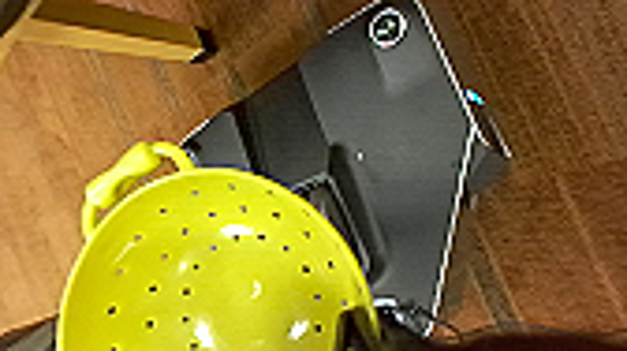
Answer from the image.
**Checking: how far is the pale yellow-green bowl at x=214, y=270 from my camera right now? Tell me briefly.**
Depth: 0.151 meters.

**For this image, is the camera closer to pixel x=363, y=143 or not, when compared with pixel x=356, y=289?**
no

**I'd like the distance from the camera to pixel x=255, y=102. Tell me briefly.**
Roughly 0.733 meters from the viewpoint.

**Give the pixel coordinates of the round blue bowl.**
I don't see a round blue bowl.

